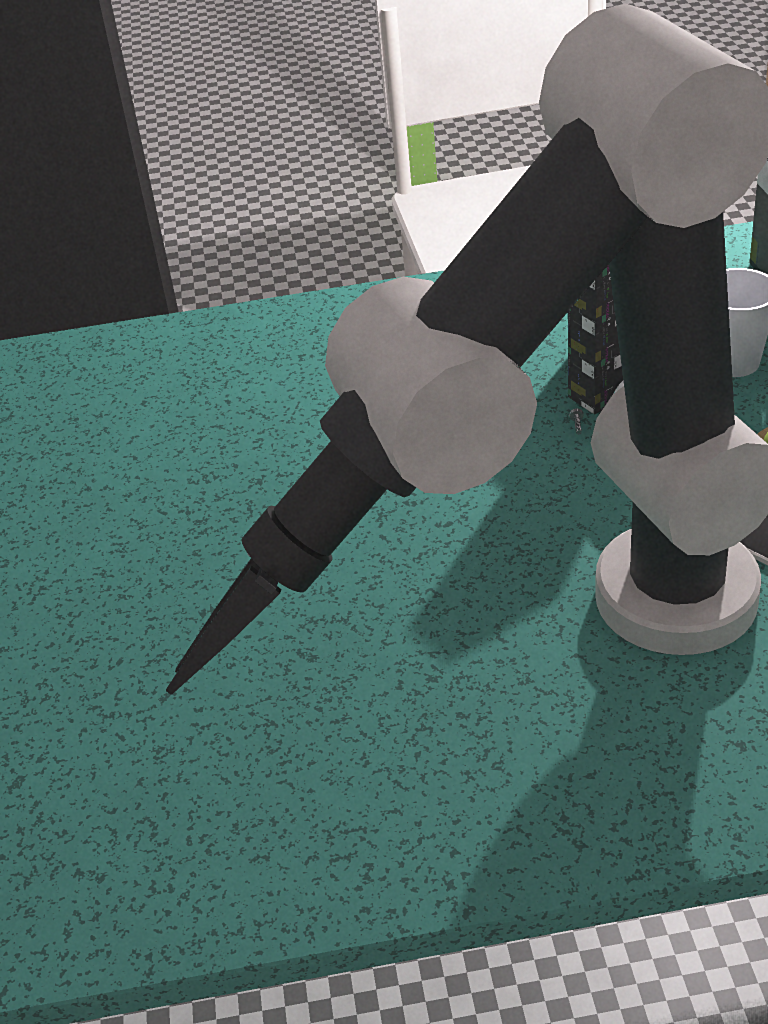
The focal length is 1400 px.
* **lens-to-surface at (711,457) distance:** 1.07 metres
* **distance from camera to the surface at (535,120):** 3.91 metres
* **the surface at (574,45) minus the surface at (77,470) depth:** -0.55 metres
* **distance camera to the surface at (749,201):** 3.47 metres
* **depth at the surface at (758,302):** 1.49 metres
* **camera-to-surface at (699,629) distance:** 1.18 metres
